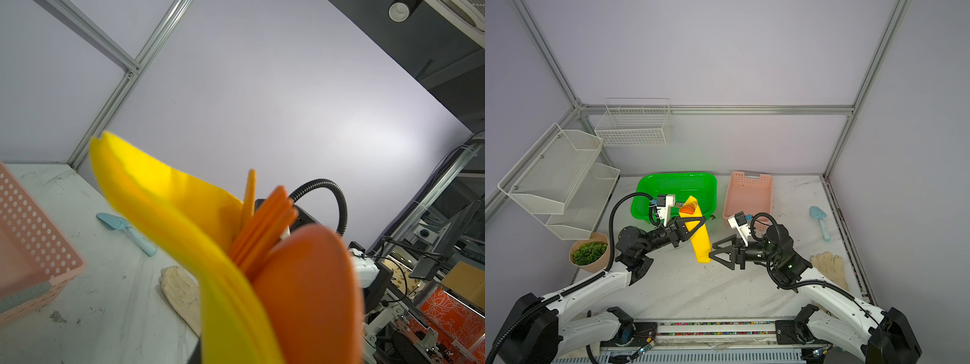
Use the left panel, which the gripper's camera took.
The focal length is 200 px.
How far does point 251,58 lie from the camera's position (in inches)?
27.26

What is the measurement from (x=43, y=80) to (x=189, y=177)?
654 mm

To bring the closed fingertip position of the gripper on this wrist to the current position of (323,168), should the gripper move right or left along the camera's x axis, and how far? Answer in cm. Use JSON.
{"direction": "right", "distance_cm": 28.2}

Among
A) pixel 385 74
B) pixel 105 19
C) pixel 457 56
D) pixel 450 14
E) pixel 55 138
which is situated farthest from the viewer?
pixel 457 56

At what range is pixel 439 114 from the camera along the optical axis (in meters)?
0.672

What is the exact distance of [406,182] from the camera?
699mm

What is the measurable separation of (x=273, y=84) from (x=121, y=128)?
0.558 metres

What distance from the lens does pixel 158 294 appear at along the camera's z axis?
524mm

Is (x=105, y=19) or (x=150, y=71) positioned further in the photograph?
(x=150, y=71)

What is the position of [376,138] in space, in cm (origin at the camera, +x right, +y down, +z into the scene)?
(44.9, -13.4, 69.2)

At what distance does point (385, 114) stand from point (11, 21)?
3.185ft

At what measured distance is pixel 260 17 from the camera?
680 mm

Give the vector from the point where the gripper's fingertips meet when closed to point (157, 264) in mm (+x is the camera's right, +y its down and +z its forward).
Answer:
(-251, 181, 514)

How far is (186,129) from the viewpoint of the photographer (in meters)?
0.723

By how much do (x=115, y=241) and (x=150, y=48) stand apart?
0.593 metres

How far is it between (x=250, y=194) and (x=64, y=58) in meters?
0.668

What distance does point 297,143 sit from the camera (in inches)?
27.87

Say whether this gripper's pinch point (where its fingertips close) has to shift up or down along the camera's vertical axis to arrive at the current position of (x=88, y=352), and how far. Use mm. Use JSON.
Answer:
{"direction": "down", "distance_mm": 209}

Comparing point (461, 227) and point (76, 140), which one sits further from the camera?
point (76, 140)

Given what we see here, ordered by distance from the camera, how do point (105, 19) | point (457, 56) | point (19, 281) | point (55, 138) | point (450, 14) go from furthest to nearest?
point (457, 56) > point (450, 14) > point (55, 138) > point (105, 19) > point (19, 281)

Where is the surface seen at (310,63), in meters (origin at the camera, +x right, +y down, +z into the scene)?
(0.228, -0.370, 0.684)

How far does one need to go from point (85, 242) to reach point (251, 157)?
1.698ft

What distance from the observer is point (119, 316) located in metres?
0.413

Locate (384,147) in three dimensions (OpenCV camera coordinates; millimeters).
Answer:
(475, -108, 693)

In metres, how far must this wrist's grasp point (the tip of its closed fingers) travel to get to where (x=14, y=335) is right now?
0.404

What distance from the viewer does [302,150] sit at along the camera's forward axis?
0.709 metres

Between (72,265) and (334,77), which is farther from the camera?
(334,77)
